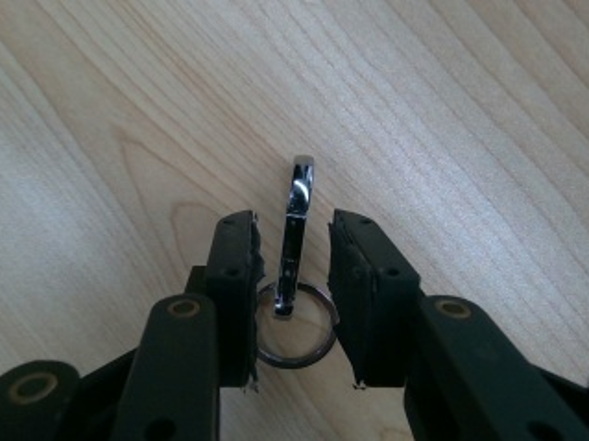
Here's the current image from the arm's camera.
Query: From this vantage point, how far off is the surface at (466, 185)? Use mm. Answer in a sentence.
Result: In this image, the depth of the surface at (466, 185) is roughly 131 millimeters.
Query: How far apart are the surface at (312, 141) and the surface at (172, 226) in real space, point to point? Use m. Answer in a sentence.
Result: Going straight from the surface at (312, 141) to the surface at (172, 226) covers 0.053 meters.
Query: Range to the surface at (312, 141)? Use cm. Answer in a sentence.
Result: Relative to the camera, the surface at (312, 141) sits at a depth of 12.9 centimeters.
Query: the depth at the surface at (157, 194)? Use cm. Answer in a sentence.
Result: From where the picture was taken, the surface at (157, 194) is about 12.8 centimeters away.
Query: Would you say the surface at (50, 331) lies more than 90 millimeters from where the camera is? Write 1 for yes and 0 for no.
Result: 1
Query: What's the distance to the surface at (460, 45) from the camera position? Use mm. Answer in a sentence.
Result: The range from the camera to the surface at (460, 45) is 129 millimeters.
